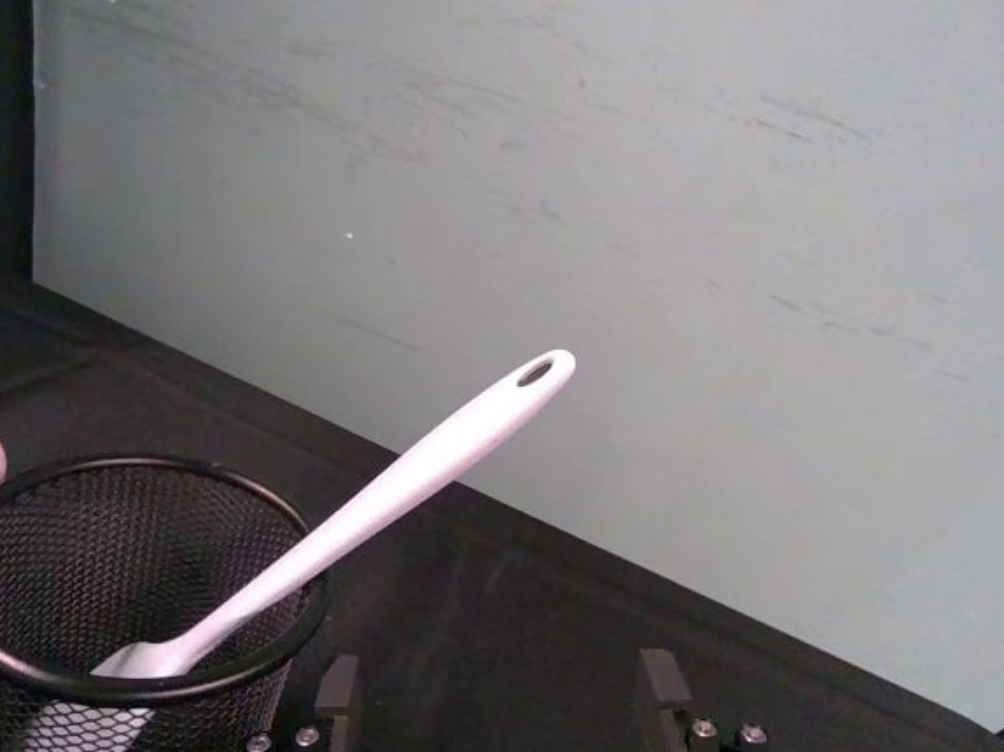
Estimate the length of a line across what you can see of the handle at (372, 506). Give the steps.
Physical size ≈ 13.1 cm
Edge pixels: (180, 651), (573, 356)
Size in pixels = √((573 − 180)² + (651 − 356)²) = 491 px
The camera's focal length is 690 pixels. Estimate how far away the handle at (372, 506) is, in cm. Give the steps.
Distance from the camera = focal length × physical size / size in pixels = 690 × 13.1 / 491 = 18.4 cm
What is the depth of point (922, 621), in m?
0.695
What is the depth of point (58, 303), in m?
0.476
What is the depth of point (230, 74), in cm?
71.4
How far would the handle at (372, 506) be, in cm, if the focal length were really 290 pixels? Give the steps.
Distance from the camera = focal length × physical size / size in pixels = 290 × 13.1 / 491 = 7.7 cm
